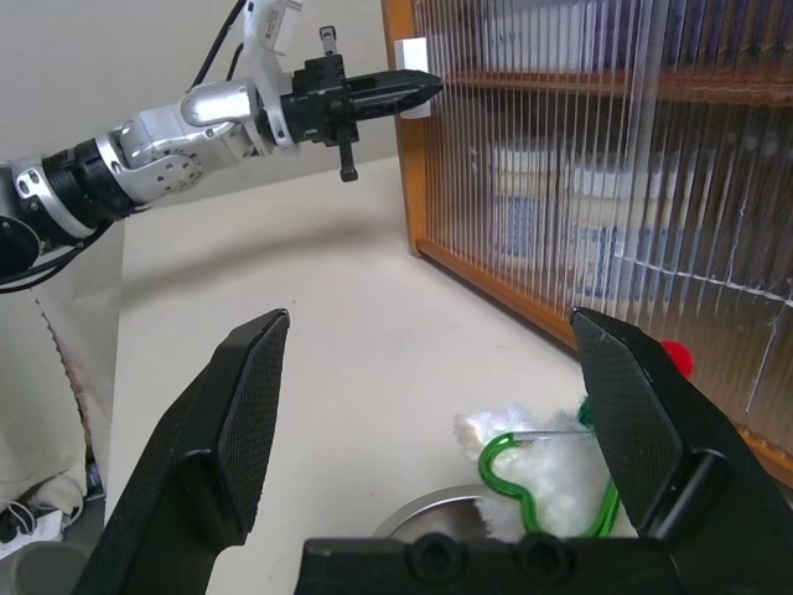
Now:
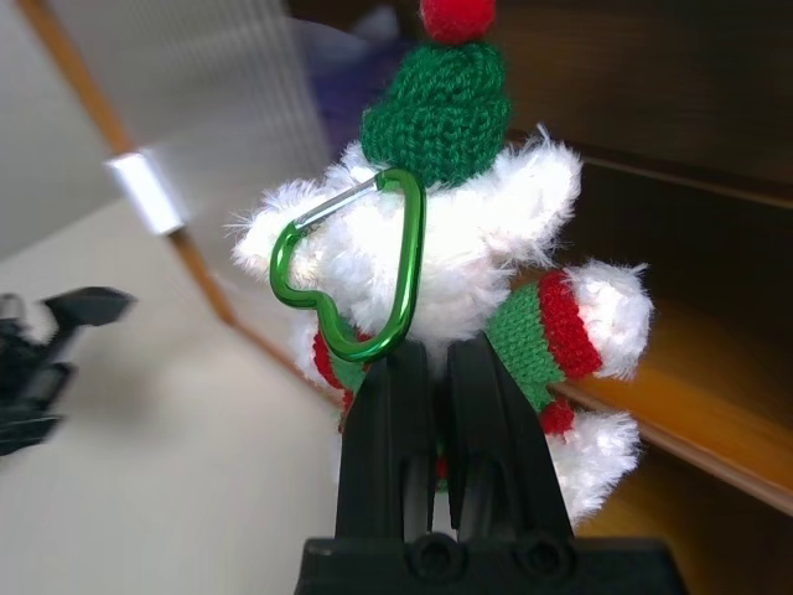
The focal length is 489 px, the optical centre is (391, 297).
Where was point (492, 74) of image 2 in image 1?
moved
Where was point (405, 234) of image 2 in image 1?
moved
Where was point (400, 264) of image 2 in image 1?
moved
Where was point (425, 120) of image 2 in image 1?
moved
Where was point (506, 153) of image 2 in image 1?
moved
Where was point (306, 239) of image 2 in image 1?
moved
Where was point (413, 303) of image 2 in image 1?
moved
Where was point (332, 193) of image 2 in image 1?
moved
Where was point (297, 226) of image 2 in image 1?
moved
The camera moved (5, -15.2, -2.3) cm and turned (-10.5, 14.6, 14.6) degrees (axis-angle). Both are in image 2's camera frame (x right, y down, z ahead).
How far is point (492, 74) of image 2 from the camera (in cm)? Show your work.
Match in image 1: it moved, so can't triangulate
Estimated depth ≈ 9.3 cm
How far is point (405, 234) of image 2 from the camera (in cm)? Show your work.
Match in image 1: it moved, so can't triangulate
Estimated depth ≈ 9.0 cm
